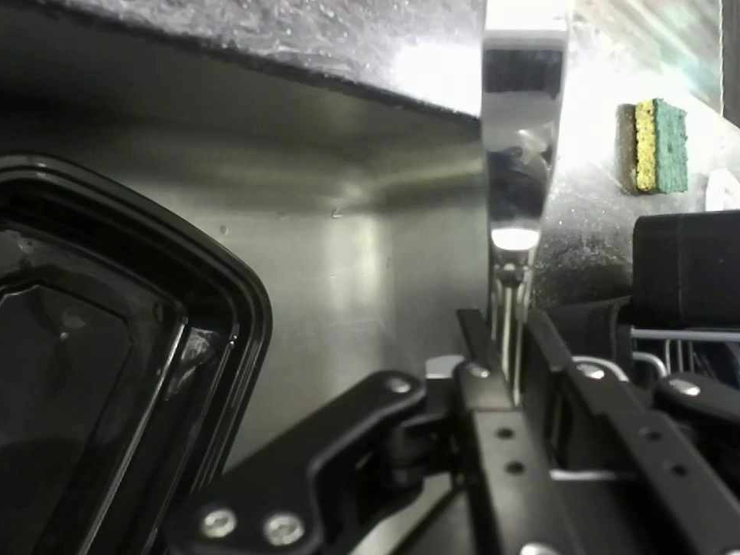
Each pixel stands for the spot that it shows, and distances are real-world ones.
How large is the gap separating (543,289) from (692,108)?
34.4 cm

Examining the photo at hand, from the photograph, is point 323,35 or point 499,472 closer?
point 499,472

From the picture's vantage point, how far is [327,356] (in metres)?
0.371

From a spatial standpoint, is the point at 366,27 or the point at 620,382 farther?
the point at 366,27

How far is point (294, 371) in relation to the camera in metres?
0.355

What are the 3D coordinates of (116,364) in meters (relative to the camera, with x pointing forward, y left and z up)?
(0.268, 0.116, -0.040)

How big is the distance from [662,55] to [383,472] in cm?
395.1

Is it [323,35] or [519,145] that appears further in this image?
[323,35]

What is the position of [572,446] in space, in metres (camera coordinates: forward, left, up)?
(0.127, -0.046, -0.039)

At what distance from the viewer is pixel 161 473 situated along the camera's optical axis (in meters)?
0.279

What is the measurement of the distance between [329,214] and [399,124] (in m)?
0.119

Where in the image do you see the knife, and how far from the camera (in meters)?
(521, 155), 0.136 meters

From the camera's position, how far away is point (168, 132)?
26.5cm

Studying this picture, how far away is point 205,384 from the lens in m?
0.284

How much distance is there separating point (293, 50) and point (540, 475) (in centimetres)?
14.5

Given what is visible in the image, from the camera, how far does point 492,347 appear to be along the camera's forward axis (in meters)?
0.141

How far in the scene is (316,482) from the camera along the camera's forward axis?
0.302ft

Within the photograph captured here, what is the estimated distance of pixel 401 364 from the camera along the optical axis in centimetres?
39.7
